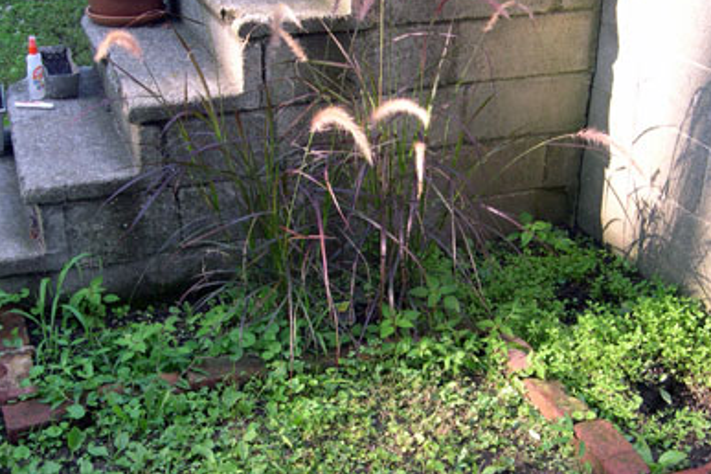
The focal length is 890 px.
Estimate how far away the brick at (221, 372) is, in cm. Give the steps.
Opposite edges: (187, 376), (264, 365)
Physical size ≈ 23.6 cm
Apparent size = √((264 - 187)² + (376 - 365)²) = 78 px
Depth = focal length · physical size / apparent size = 890 · 23.6 / 78 = 269.3 cm
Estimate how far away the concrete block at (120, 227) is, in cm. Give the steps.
Opposite edges: (66, 236), (177, 218)
Physical size ≈ 37.8 cm
Apparent size = √((177 - 66)² + (236 - 218)²) = 112 px
Depth = focal length · physical size / apparent size = 890 · 37.8 / 112 = 300.4 cm
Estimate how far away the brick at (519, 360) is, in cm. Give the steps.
Opposite edges: (518, 348), (518, 372)
Physical size ≈ 7.4 cm
Apparent size = 372 - 348 = 24 px
Depth = focal length · physical size / apparent size = 890 · 7.4 / 24 = 274.4 cm
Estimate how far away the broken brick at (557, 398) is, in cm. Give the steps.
Opposite edges: (525, 378), (578, 420)
Physical size ≈ 19.4 cm
Apparent size = √((578 - 525)² + (420 - 378)²) = 68 px
Depth = focal length · physical size / apparent size = 890 · 19.4 / 68 = 253.9 cm
